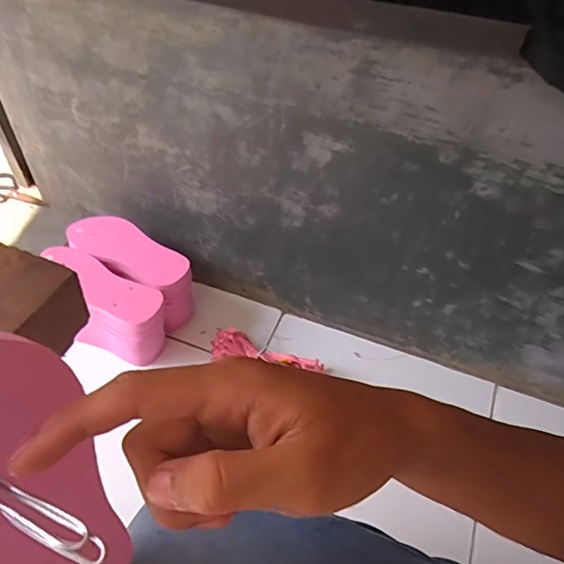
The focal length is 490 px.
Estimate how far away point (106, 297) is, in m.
0.817
